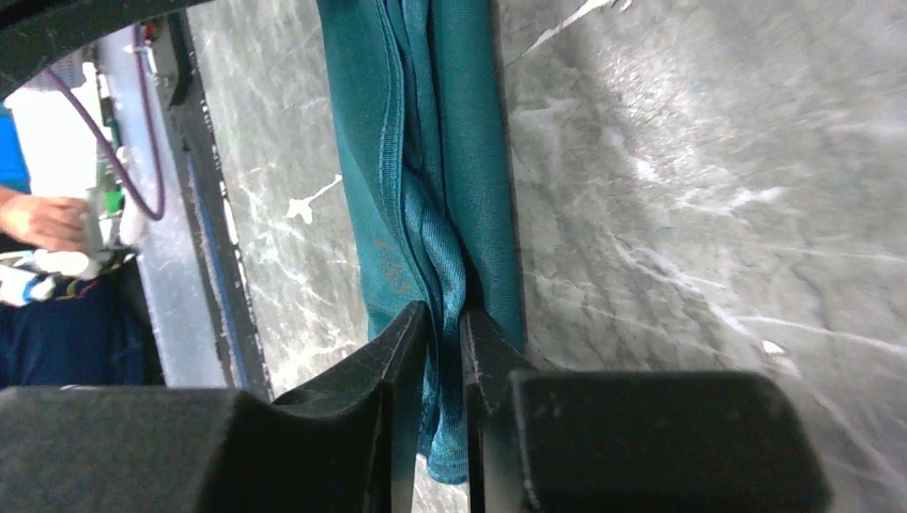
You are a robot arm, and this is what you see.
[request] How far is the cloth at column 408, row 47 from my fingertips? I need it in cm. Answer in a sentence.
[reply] The distance from the fingertips to the cloth at column 408, row 47 is 8.4 centimeters.
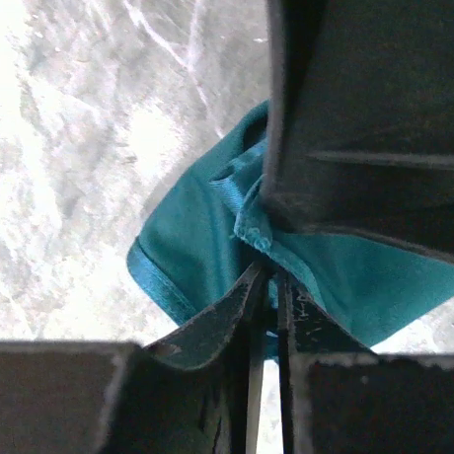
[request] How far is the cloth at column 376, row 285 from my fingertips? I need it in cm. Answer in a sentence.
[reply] The distance from the fingertips to the cloth is 3.6 centimeters.
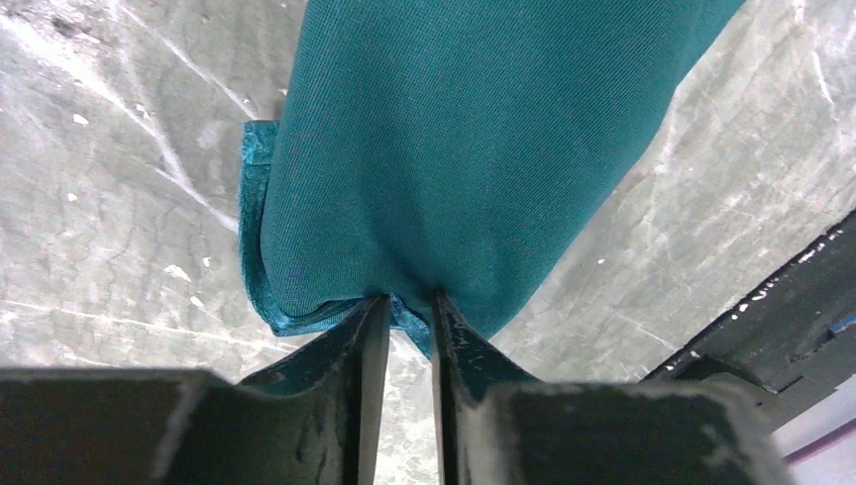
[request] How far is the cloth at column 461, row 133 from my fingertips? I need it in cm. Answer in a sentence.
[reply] The distance from the fingertips to the cloth is 6.0 centimeters.
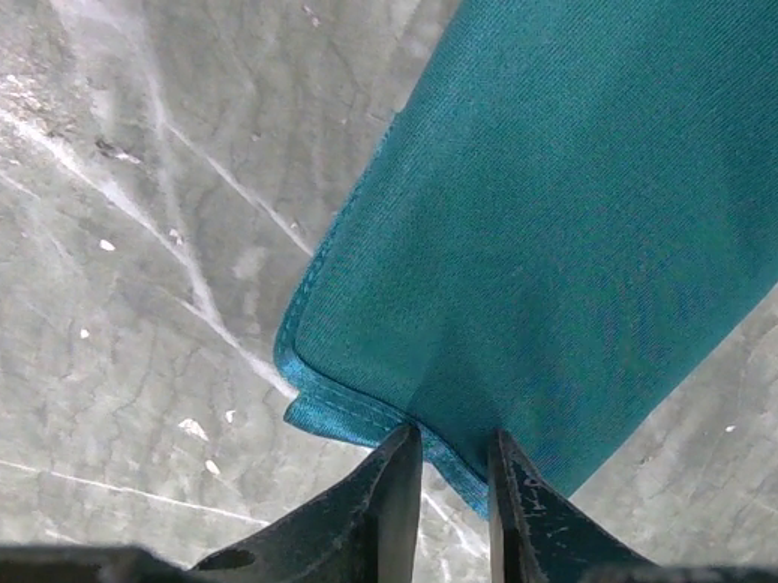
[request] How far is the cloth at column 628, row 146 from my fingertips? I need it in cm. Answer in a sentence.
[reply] The distance from the fingertips to the cloth is 7.3 centimeters.
